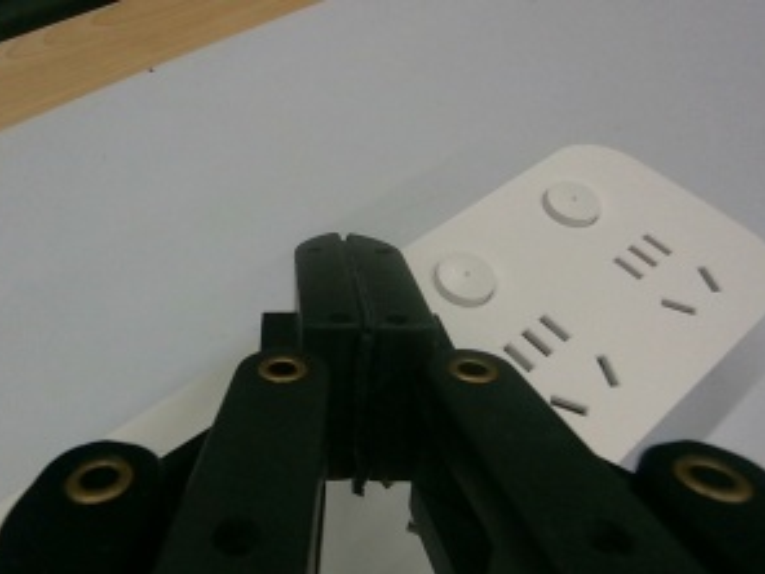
Moving rightward in the image from the round button at column 471, row 275, is the gripper heading away from or toward the strip?

Toward

Looking at this photo, which side of the strip holds the round button at column 471, row 275, left or right?

Left

